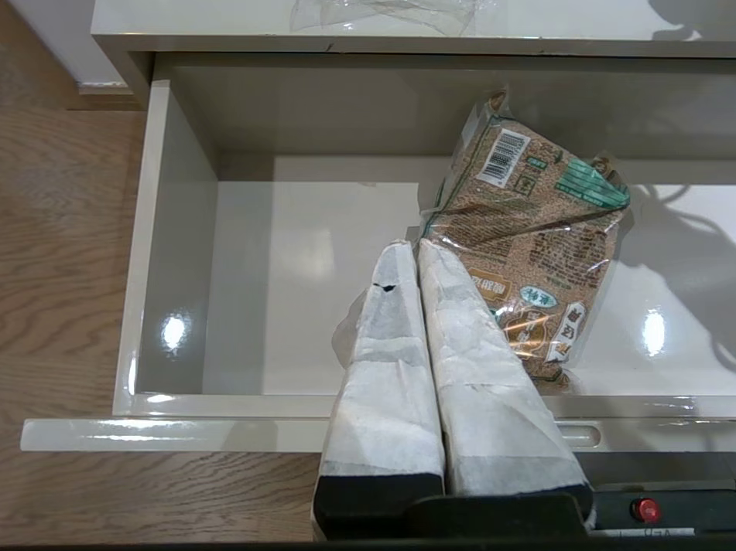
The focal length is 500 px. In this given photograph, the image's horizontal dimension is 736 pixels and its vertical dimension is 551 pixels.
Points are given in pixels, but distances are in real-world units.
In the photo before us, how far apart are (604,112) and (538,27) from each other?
0.463 ft

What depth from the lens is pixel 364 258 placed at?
551 mm

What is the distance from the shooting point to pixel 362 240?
55.8 centimetres

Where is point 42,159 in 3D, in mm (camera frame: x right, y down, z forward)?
(-665, -237, 1038)

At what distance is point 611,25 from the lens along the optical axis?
37.8 centimetres

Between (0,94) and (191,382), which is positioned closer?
(191,382)

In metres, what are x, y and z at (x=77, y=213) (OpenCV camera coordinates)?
(-0.573, -0.122, 1.004)

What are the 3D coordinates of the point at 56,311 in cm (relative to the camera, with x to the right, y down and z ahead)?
(-58.7, 6.7, 95.4)

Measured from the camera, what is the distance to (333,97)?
18.13 inches

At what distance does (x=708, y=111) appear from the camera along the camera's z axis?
1.555 ft

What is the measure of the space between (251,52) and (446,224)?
243 millimetres

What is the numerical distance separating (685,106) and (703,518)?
1.628ft

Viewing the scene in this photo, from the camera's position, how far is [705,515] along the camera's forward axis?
618 millimetres

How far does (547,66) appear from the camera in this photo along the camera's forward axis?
40.9 cm

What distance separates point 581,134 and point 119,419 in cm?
49.2

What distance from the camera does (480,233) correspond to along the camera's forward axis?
51.8cm

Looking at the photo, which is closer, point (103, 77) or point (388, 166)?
point (388, 166)

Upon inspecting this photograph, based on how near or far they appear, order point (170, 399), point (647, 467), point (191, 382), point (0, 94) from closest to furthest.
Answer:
point (170, 399) < point (191, 382) < point (647, 467) < point (0, 94)

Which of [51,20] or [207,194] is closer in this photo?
[207,194]

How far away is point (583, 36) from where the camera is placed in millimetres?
376

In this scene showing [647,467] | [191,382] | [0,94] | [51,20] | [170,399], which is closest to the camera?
[170,399]

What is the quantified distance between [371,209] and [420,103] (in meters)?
0.139

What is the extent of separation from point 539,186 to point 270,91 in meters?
0.268
